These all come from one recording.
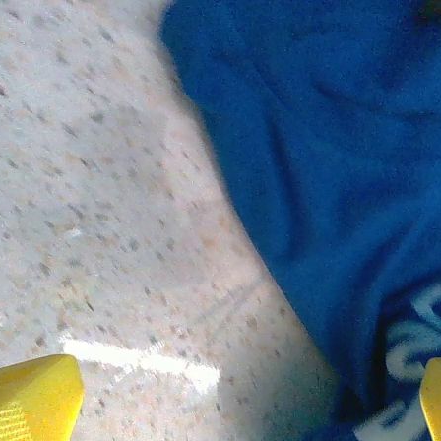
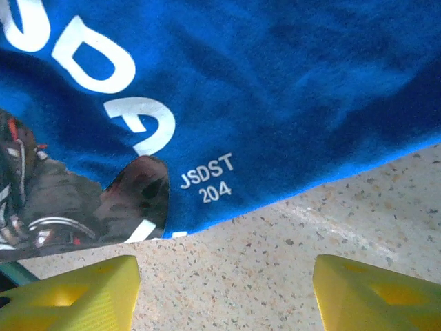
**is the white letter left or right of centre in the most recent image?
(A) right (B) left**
B

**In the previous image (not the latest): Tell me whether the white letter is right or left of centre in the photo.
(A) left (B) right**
B

